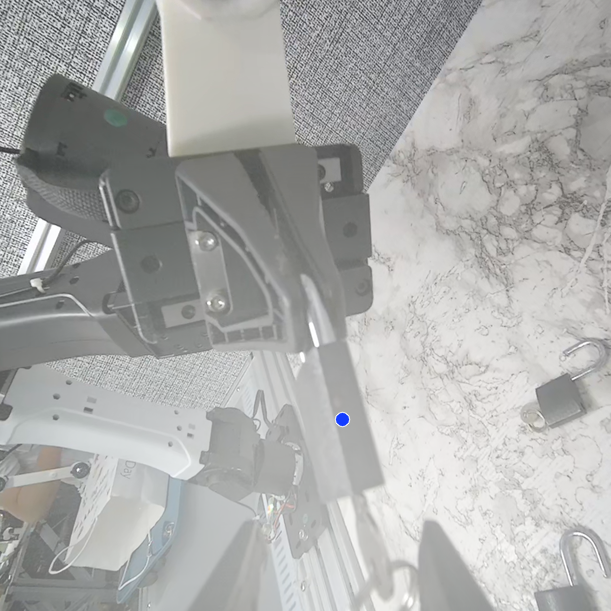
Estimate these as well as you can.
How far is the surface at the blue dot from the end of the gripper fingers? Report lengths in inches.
About 1.2 inches.

